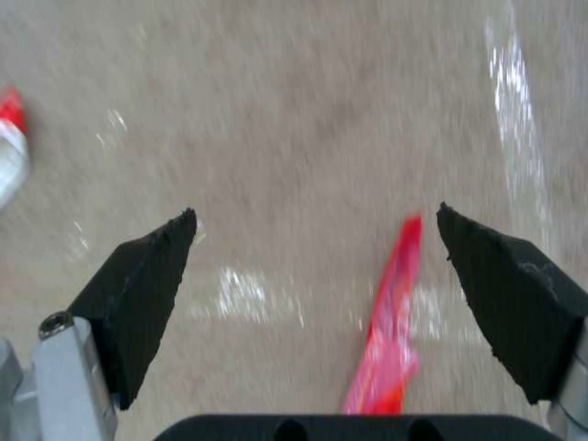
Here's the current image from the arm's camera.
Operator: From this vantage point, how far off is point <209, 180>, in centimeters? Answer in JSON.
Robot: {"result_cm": 39.8}
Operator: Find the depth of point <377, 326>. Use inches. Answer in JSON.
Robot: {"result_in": 11.7}
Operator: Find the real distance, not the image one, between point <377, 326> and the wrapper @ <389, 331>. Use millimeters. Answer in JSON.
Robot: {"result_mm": 12}
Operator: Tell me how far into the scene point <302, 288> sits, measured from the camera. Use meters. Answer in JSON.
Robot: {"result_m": 0.343}
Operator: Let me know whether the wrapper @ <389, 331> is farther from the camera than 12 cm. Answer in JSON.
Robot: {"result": true}
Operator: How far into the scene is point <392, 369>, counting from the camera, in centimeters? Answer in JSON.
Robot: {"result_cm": 27.8}
